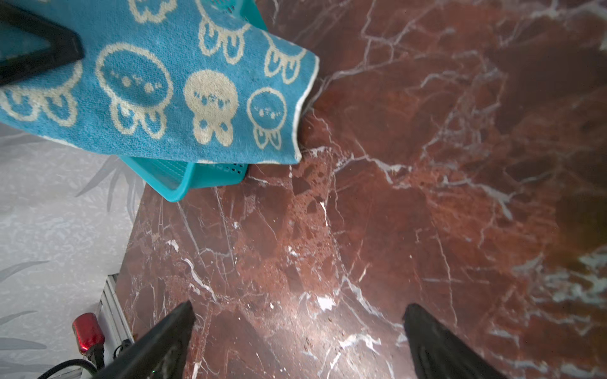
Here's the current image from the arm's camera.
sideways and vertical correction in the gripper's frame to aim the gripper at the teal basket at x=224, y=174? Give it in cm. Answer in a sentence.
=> To center the teal basket at x=224, y=174 on the tool axis, the gripper moves 9.3 centimetres left and 2.5 centimetres down.
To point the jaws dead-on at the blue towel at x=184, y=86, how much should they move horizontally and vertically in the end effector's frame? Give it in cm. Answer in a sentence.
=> Aligning the claw with the blue towel at x=184, y=86 in the gripper's own frame takes 9.8 centimetres left and 8.0 centimetres up.
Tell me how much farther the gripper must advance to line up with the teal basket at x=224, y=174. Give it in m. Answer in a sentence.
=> The approach depth from the fingertips to the teal basket at x=224, y=174 is about 0.208 metres.
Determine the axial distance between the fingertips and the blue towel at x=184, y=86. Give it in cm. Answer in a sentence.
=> Moving straight along its axis, the tool tip reaches the level of the blue towel at x=184, y=86 after 15.2 centimetres.
